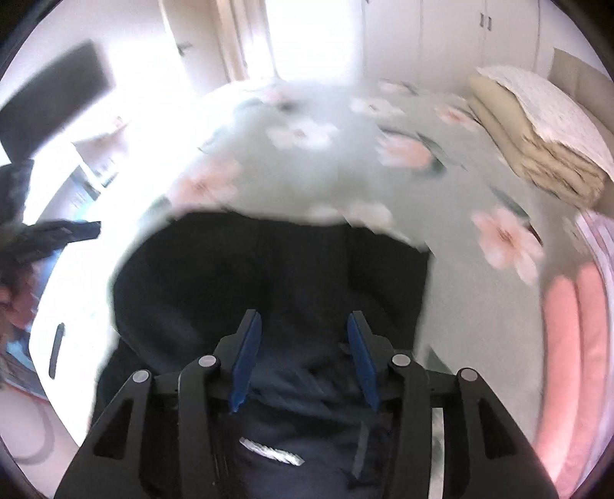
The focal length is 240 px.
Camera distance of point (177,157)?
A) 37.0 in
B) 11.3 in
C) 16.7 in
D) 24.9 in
D) 24.9 in
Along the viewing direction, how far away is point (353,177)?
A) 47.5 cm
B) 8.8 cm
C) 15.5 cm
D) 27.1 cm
A) 47.5 cm
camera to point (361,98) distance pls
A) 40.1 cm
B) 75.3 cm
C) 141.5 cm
B) 75.3 cm
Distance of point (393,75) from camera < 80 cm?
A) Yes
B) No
B) No
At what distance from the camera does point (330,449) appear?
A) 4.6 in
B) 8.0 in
B) 8.0 in
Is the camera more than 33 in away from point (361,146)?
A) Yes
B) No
B) No
